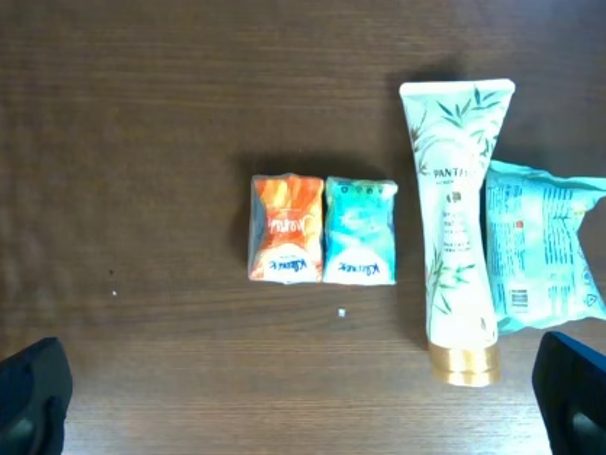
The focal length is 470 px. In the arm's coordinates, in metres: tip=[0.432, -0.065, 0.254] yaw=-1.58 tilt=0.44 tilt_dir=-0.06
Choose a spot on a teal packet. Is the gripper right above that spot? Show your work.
Teal packet: pixel (360, 199)
Going straight down, the gripper lands at: (295, 237)
Error right in the image ≈ 0.045 m
Error up in the image ≈ 0.027 m
Image right, in the arm's axes = (cos(yaw), sin(yaw)) = (cos(-1.58), sin(-1.58)) = (-0.009, -1.000)
Image up, in the arm's axes = (-sin(yaw), cos(yaw)) = (1.000, -0.009)
Move = error right × image right + error up × image up = 0.045 × (-0.009, -1.000) + 0.027 × (1.000, -0.009) = (0.027, -0.045) m
Goal = tip + move = (0.432, -0.065) + (0.027, -0.045) = (0.459, -0.110) m
Length of the move = √(0.027² + (-0.045)²) = 0.052 m
Lined up (within 0.02 m)? 0.052 ≥ 0.02, so no
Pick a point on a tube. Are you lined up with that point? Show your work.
Tube: pixel (454, 109)
Going straight down, the gripper lands at: (295, 237)
Error right in the image ≈ 0.107 m
Error up in the image ≈ 0.089 m
Image right, in the arm's axes = (cos(yaw), sin(yaw)) = (cos(-1.58), sin(-1.58)) = (-0.009, -1.000)
Image up, in the arm's axes = (-sin(yaw), cos(yaw)) = (1.000, -0.009)
Move = error right × image right + error up × image up = 0.107 × (-0.009, -1.000) + 0.089 × (1.000, -0.009) = (0.088, -0.108) m
Goal = tip + move = (0.432, -0.065) + (0.088, -0.108) = (0.520, -0.173) m
Length of the move = √(0.088² + (-0.108)²) = 0.139 m
Lined up (within 0.02 m)? 0.139 ≥ 0.02, so no
